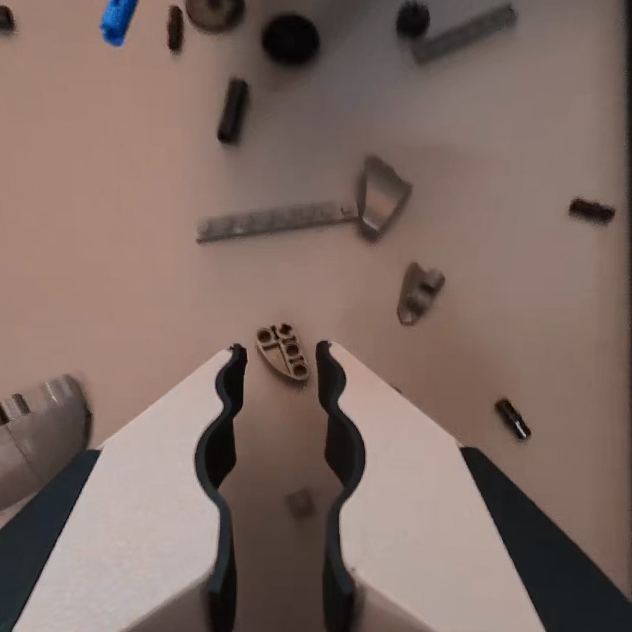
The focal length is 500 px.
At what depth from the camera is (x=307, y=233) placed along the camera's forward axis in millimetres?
207

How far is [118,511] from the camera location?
0.242 ft

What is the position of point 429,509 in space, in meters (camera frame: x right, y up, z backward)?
(0.018, -0.032, -0.078)

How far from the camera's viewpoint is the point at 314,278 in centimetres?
20.1

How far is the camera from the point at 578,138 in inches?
9.18

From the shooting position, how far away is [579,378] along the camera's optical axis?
0.200m

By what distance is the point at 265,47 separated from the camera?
0.226 meters

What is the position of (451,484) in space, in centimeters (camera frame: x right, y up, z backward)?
(2.3, -3.0, -8.4)

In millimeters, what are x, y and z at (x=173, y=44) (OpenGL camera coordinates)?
(-59, 106, -221)

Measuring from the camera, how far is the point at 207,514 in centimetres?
7.4

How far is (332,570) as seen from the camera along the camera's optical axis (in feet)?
0.222

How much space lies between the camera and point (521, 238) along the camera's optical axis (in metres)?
0.216
